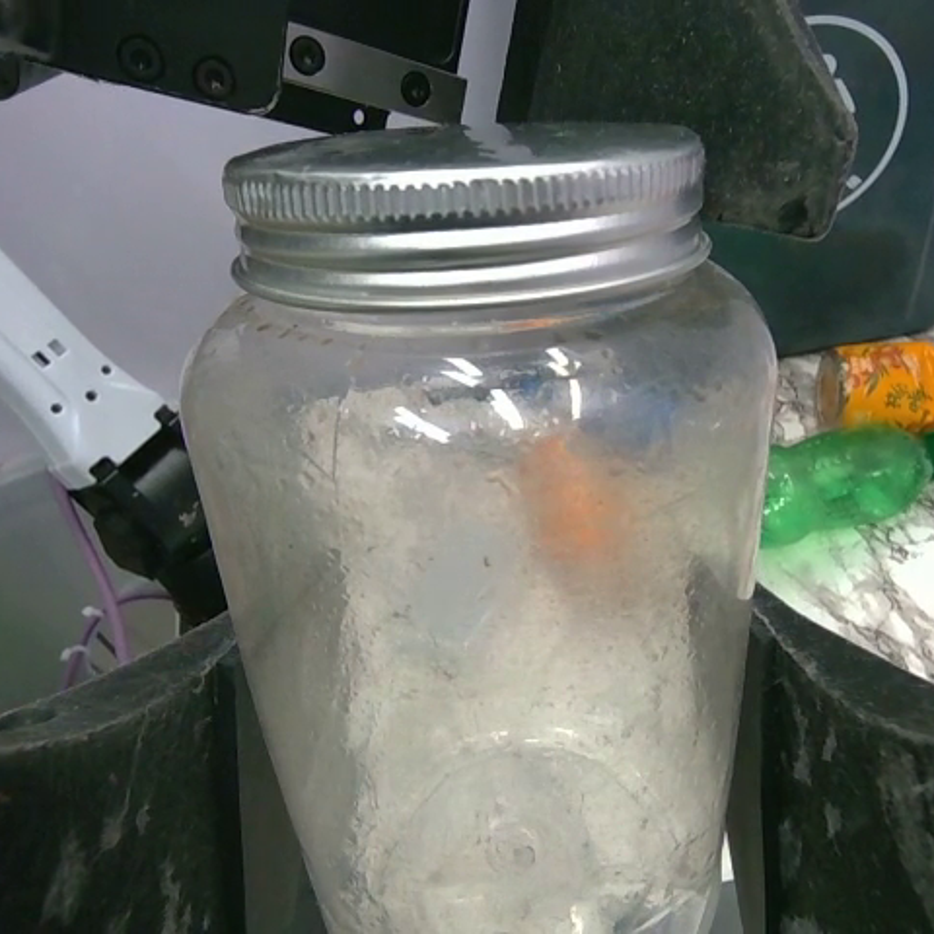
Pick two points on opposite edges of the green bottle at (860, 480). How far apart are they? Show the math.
Real size ≈ 5.9 cm
Endpoints: (848, 431), (871, 521)
Size in pixels = √((871 − 848)² + (521 − 431)²) = 93 px
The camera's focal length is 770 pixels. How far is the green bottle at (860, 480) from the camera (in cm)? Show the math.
Distance = focal length × real size / size in pixels = 770 × 5.9 / 93 = 48.8 cm
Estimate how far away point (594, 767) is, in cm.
8.4
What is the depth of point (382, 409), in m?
0.07
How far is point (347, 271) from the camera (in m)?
0.07
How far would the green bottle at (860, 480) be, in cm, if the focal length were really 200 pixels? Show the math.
Distance = focal length × real size / size in pixels = 200 × 5.9 / 93 = 12.7 cm
